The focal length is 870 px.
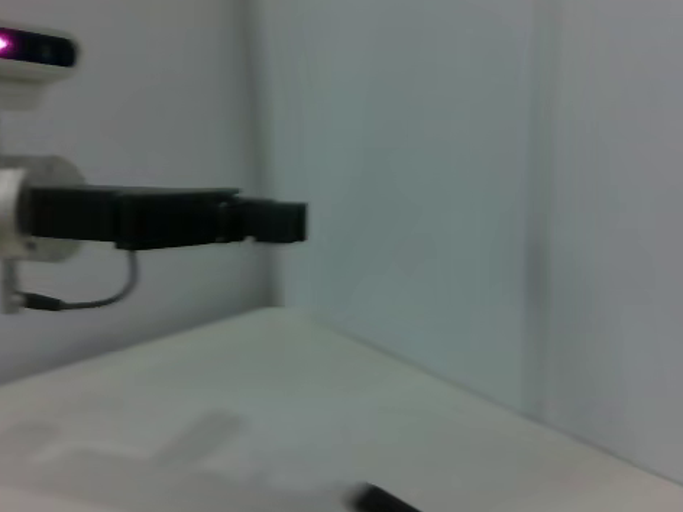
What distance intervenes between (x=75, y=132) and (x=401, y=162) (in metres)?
0.366

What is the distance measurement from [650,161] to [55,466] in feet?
1.645

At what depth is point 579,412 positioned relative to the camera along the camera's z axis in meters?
0.693

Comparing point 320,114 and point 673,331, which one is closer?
point 673,331

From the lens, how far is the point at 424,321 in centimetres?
82.7

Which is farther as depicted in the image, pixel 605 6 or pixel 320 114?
pixel 320 114

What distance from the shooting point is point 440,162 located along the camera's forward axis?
777 mm

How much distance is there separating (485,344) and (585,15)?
287 millimetres

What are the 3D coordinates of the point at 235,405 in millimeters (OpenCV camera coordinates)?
(-94, 133, 773)

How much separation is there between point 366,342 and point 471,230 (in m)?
0.209

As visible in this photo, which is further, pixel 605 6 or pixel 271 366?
pixel 271 366

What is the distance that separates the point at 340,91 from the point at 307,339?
10.02 inches

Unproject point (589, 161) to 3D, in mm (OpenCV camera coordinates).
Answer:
(181, -69, 645)

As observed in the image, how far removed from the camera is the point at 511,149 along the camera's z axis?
708 mm

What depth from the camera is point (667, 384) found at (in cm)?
62.3

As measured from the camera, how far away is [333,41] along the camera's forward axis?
0.868m

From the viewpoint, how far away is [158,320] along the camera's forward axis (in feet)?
3.384

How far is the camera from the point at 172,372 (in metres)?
0.848

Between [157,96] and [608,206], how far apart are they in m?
0.551

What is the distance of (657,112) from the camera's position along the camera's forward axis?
59.0cm

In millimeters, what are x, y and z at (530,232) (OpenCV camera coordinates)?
(152, -19, 705)
